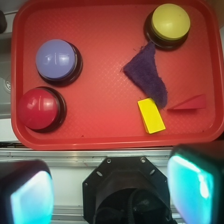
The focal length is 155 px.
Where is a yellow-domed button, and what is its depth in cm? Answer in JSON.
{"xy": [169, 23], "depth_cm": 26.1}
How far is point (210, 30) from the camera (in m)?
0.293
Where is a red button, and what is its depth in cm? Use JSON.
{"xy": [39, 108], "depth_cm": 25.4}
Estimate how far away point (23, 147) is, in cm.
29.2
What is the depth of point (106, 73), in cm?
29.0
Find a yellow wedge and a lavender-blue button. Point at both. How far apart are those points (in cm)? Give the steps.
Yellow wedge: at (150, 115), depth ≈ 27.6 cm
Lavender-blue button: at (57, 59), depth ≈ 25.7 cm
Difference in the image plane ≈ 18.7 cm
Depth difference = 27.6 − 25.7 = 1.9 cm
Distance = √(difference in the image plane² + depth difference²) = √(18.7² + 1.9²) = 18.8 cm
